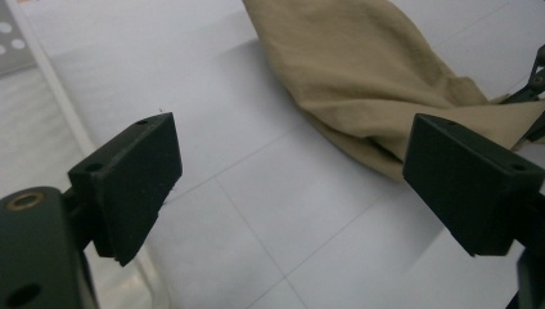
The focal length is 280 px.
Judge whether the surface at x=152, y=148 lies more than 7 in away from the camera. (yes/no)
No.
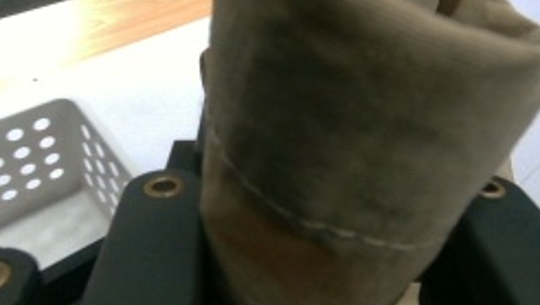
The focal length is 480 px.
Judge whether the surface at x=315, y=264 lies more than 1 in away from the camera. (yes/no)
Yes.
